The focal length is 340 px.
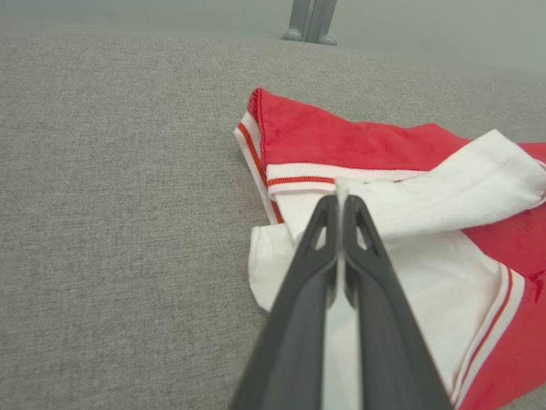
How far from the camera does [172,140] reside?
223 mm

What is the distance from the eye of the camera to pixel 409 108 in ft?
0.936

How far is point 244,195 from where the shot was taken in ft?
0.669

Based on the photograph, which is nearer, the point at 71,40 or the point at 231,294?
the point at 231,294

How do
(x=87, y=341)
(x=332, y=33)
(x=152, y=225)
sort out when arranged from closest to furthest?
(x=87, y=341)
(x=152, y=225)
(x=332, y=33)

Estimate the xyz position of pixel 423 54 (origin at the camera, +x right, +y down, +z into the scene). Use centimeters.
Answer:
(33.3, -33.7, 70.0)

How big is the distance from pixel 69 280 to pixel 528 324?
228mm

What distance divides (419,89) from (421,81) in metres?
0.024

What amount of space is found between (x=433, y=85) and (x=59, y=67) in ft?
1.060

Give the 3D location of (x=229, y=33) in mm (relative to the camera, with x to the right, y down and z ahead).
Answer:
(-78, -312, 620)

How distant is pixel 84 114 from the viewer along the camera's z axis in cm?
22.8

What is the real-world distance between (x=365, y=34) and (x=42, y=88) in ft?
1.949

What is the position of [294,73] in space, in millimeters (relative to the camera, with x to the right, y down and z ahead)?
(19, -116, 295)

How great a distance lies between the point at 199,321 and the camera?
0.162 metres

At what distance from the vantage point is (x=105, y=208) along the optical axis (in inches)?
7.45

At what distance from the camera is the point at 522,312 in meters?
0.166

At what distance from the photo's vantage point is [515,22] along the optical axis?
663 millimetres

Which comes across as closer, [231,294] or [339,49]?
[231,294]

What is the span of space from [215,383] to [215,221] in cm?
7.8

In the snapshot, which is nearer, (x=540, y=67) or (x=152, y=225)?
(x=152, y=225)

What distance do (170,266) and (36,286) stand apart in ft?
0.179

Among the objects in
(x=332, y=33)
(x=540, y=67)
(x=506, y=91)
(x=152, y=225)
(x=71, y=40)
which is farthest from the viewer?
(x=540, y=67)

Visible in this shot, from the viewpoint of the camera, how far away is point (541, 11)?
0.648 meters
